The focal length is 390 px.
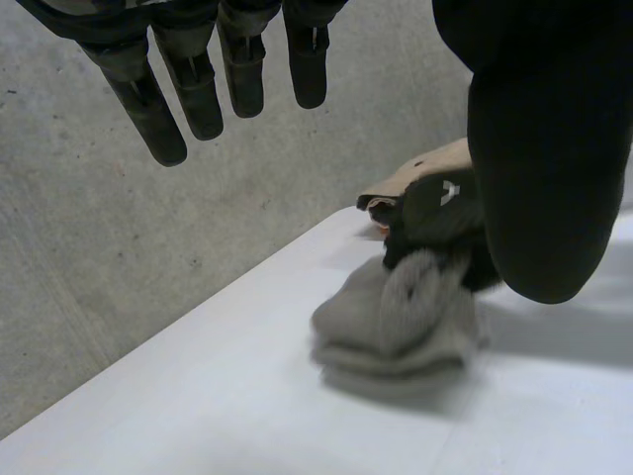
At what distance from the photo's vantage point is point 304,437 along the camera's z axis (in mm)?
345

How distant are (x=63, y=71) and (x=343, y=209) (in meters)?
0.650

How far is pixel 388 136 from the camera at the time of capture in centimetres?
119.2

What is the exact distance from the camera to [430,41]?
4.548ft

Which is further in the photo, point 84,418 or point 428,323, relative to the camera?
point 84,418

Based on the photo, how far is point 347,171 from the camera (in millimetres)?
1060

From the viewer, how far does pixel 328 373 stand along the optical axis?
416mm

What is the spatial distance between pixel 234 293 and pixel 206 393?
0.954 feet

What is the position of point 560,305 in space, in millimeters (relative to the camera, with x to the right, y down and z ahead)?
(249, 66, 395)

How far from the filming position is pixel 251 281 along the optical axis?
760 mm

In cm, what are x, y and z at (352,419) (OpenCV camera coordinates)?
(3.1, 16.0, 34.7)

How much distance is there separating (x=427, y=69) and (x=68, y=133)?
3.862ft

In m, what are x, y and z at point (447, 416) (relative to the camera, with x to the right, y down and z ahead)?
(0.107, 0.144, 0.317)

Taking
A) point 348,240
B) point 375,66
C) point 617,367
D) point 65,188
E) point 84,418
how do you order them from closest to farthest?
1. point 617,367
2. point 84,418
3. point 65,188
4. point 348,240
5. point 375,66

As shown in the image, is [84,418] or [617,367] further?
[84,418]

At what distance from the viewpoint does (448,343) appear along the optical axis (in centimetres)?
30.9

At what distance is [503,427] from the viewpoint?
291 millimetres

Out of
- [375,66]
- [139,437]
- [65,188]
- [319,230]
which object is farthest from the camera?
[375,66]

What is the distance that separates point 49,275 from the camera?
57.2 cm

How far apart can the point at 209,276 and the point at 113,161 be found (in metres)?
0.267

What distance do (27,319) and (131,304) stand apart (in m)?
0.144

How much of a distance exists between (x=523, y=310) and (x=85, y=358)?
2.048 feet

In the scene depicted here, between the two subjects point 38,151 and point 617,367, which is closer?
point 617,367
